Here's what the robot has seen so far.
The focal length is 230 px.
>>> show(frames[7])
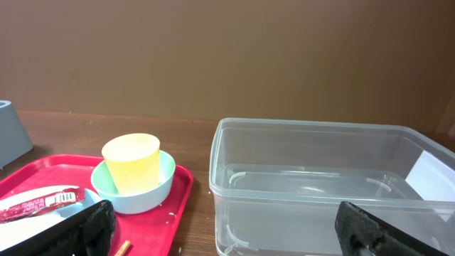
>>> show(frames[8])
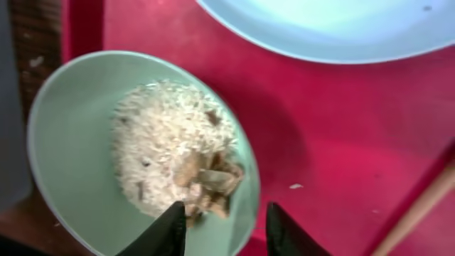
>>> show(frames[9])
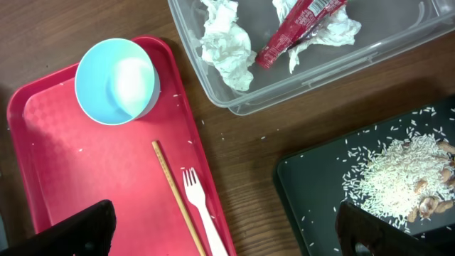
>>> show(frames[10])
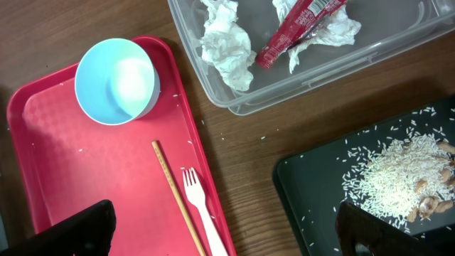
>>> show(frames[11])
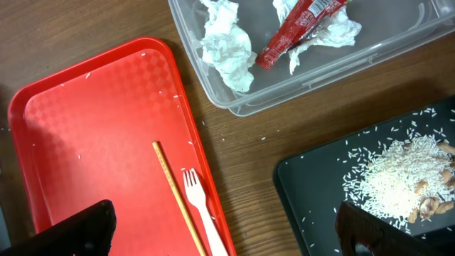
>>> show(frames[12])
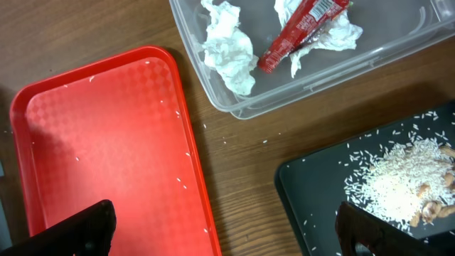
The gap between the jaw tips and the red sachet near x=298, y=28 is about 273 mm.
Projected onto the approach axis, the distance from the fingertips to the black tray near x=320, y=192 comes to 176 mm.
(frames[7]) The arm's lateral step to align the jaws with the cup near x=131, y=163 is 120 mm left.
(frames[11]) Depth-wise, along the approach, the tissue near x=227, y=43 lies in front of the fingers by 245 mm.
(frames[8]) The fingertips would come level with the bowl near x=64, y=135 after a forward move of 35 mm.
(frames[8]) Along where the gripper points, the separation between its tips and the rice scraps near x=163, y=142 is 50 mm.
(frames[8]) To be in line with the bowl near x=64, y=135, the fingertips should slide 85 mm left.
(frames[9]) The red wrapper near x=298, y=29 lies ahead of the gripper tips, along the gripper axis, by 245 mm.
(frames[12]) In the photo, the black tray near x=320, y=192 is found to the right of the gripper.
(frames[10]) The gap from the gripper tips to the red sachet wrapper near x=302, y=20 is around 277 mm.
